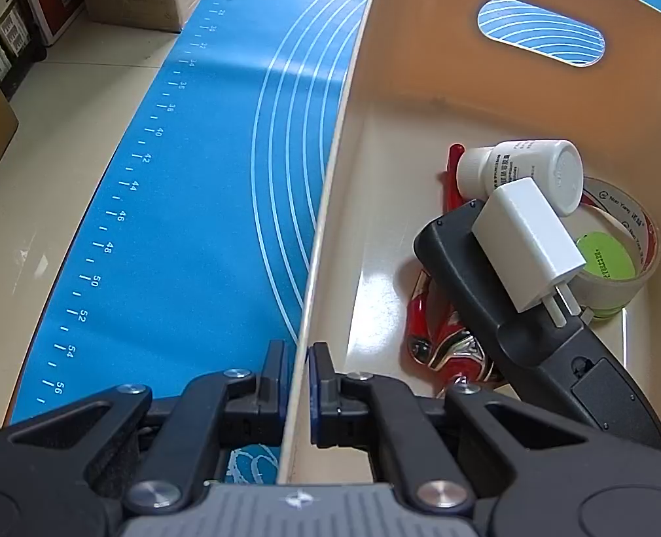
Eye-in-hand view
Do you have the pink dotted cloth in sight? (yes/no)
no
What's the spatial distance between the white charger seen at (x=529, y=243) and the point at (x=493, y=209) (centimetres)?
The distance separating the white charger seen at (x=529, y=243) and the point at (x=493, y=209) is roughly 2.3 cm.
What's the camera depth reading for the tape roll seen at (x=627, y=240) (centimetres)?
In camera coordinates, the tape roll seen at (x=627, y=240) has a depth of 25.6 cm.
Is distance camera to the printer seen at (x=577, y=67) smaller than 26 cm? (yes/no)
I don't see any printer in this image.
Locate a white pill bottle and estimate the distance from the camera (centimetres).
(x=523, y=168), 21.8 cm
